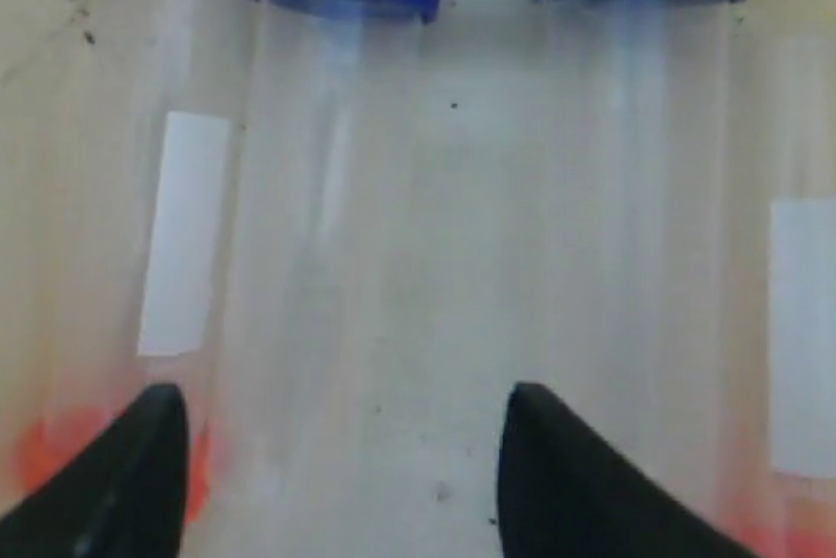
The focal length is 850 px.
To touch the orange-capped tube at (173, 237), the robot must shift its gripper 3.2 cm left, 1.4 cm up and 4.6 cm forward.
